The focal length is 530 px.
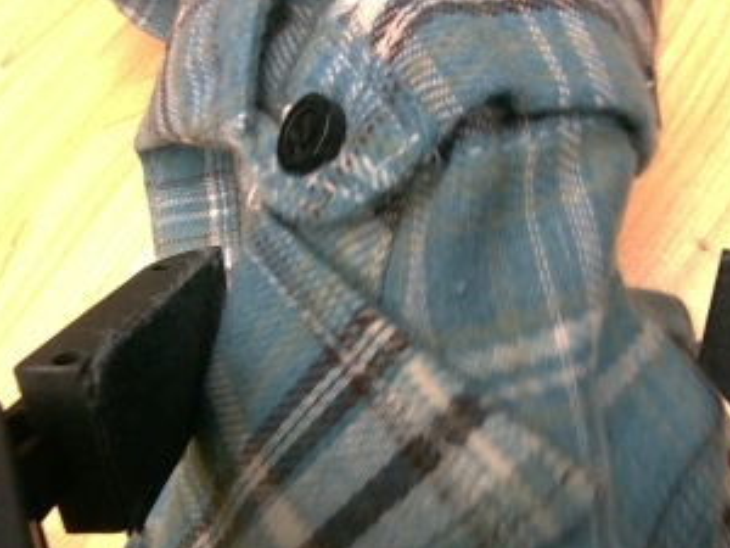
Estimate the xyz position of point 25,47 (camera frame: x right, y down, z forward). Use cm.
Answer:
(-13.8, -9.3, 23.1)

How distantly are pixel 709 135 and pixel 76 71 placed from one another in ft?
0.769

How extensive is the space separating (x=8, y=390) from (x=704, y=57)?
257 millimetres

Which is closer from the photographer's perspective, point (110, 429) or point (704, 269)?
point (110, 429)

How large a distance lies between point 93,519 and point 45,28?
0.755ft

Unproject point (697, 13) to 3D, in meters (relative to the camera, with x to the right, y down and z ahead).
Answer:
(0.112, -0.088, 0.165)

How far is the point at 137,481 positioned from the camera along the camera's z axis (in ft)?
0.240

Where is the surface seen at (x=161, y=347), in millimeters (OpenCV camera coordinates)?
(-28, 10, 78)

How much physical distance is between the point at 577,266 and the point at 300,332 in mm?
41

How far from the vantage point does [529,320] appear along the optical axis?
79 millimetres

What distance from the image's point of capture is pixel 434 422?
0.076 metres

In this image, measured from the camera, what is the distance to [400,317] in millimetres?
81

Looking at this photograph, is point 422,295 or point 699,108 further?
point 699,108

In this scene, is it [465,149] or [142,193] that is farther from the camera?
[142,193]

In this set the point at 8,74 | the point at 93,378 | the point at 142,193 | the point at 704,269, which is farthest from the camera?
the point at 8,74

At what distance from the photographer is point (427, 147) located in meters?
0.080

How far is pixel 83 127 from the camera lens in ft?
0.702

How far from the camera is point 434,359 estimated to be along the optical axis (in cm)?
7.9

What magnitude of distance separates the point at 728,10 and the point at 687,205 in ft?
0.241

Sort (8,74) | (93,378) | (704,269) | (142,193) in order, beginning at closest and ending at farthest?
(93,378)
(704,269)
(142,193)
(8,74)

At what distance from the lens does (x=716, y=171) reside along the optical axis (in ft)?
0.488

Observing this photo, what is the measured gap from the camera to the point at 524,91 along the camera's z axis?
0.080m
